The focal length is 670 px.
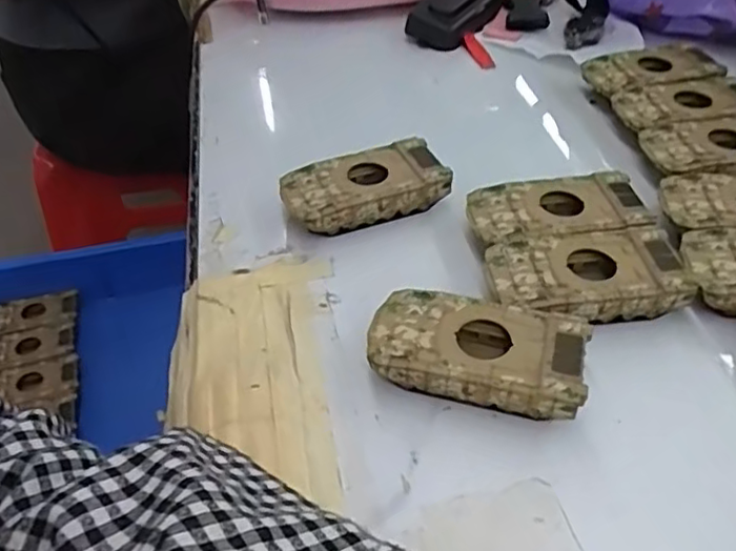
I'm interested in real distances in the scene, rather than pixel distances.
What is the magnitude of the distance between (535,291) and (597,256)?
0.163 feet

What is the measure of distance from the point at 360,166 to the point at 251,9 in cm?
30.1

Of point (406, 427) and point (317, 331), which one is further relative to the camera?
point (317, 331)

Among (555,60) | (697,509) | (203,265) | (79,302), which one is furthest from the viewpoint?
(79,302)

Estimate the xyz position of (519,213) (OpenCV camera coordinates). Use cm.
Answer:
(8.4, -3.4, 37.2)

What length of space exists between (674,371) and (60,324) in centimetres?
62.1

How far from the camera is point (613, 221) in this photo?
14.28 inches

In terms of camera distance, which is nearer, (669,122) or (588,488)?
(588,488)

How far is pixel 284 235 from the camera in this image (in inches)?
15.51

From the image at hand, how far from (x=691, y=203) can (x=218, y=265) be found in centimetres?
26.9

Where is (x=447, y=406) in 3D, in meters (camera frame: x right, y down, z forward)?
(0.036, 0.060, 0.307)

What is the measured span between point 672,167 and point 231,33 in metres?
0.42

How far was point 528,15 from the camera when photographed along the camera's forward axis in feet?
1.96

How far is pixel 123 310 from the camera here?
771 mm

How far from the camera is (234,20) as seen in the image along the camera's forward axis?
2.049 ft

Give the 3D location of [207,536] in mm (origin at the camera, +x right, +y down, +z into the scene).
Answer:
(-45, 73, 188)

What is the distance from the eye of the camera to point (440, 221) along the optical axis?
40.3 cm

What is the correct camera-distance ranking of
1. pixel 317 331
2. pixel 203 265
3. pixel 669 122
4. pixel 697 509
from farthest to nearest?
pixel 669 122
pixel 203 265
pixel 317 331
pixel 697 509

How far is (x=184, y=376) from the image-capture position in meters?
0.33

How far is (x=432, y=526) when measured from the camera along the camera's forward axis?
0.873 ft

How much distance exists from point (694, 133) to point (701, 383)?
0.19 m

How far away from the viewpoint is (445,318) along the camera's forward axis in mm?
315

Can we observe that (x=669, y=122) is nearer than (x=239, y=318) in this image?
No
